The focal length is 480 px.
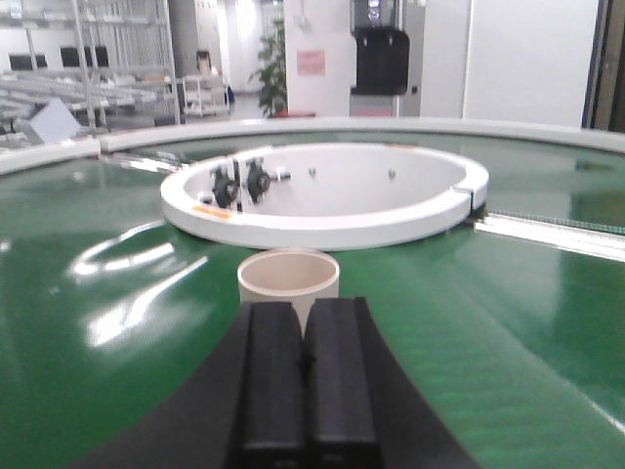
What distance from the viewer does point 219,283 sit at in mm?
564

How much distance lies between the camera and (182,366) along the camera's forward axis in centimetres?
41.8

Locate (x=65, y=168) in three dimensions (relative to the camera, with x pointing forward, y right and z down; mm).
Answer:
(1176, -570, -106)

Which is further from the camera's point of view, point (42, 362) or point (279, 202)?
point (279, 202)

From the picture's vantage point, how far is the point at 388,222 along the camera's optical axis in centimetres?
65.1

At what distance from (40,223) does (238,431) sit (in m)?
0.823

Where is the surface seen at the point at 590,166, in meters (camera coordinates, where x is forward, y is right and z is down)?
(1.070, 0.635, -0.100)

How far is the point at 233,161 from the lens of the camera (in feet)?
3.462

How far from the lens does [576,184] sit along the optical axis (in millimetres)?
941

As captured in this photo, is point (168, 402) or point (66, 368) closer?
point (168, 402)

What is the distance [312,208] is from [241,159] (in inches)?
8.83

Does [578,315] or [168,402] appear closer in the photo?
[168,402]

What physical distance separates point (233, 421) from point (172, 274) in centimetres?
54.0

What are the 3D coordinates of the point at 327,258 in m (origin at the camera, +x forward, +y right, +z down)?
(0.386, 0.021, 0.037)

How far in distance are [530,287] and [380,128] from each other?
1.157 m

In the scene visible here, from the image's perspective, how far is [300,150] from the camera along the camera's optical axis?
116.5cm

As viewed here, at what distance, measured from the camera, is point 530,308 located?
49.3cm

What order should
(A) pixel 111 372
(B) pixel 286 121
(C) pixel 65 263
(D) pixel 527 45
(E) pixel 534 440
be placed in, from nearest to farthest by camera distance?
1. (E) pixel 534 440
2. (A) pixel 111 372
3. (C) pixel 65 263
4. (B) pixel 286 121
5. (D) pixel 527 45

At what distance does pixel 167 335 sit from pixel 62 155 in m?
0.976

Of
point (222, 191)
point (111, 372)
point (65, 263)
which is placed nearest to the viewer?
point (111, 372)

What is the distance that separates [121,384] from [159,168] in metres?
0.831

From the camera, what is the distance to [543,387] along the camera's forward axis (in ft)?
1.245

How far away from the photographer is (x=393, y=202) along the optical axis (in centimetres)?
113.2
